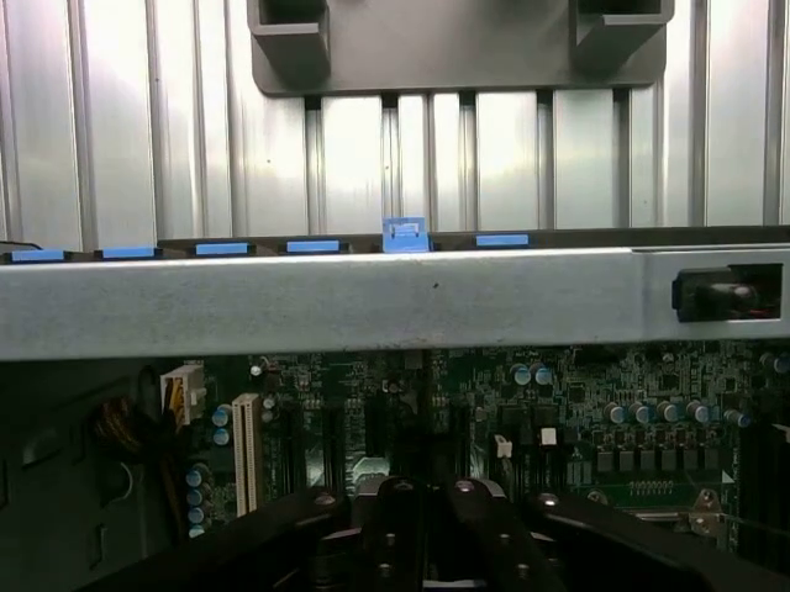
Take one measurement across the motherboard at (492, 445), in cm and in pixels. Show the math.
Actual size ≈ 27.1 cm
Opposite edges: (188, 445), (740, 445)
Size in pixels = 740 − 188 = 552 px
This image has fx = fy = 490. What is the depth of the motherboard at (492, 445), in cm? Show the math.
Depth = focal length × actual size ÷ size in pixels = 490 × 27.1 ÷ 552 = 24.1 cm
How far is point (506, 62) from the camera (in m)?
0.244
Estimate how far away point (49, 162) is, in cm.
24.5
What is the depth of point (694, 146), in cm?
24.9
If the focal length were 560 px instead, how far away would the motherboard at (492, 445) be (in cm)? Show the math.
Depth = focal length × actual size ÷ size in pixels = 560 × 27.1 ÷ 552 = 27.5 cm
